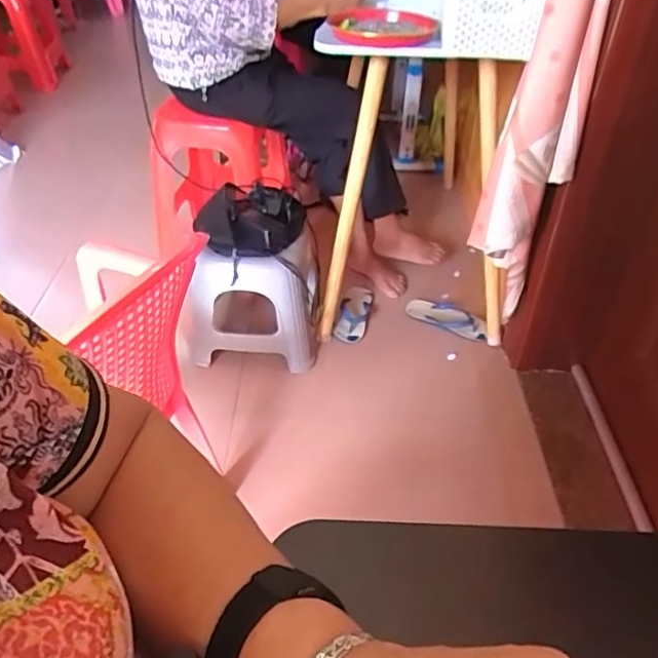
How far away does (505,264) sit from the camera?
143.2 centimetres

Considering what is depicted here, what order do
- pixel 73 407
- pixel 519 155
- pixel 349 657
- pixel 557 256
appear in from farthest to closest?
pixel 557 256, pixel 519 155, pixel 73 407, pixel 349 657

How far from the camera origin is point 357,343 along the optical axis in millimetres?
1630

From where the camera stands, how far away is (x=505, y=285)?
4.903ft

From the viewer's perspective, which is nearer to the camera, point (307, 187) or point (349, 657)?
point (349, 657)

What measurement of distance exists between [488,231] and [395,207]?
0.532 m

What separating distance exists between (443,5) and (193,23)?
0.555 metres

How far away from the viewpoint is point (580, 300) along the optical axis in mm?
1388

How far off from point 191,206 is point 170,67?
1.465ft

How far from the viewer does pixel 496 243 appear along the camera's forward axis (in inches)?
50.66

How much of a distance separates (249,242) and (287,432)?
1.590 ft

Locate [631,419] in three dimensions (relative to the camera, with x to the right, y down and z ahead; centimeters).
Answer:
(72.6, 21.7, 139.0)

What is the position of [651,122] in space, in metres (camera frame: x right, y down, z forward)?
(0.557, -0.356, 1.022)

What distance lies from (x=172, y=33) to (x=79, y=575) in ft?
4.717

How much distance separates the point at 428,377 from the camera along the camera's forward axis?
5.045 feet

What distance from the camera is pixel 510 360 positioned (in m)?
1.626

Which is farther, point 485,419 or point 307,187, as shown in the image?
point 307,187

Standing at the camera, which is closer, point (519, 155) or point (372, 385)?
point (519, 155)

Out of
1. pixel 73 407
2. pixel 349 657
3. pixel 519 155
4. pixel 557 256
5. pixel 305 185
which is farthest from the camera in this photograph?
pixel 305 185

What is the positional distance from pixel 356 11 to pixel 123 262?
0.757 m

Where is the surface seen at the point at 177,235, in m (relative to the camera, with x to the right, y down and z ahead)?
(-0.414, -0.253, 1.642)

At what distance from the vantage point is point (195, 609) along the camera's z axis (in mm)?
251

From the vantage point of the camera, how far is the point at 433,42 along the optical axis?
1202 millimetres
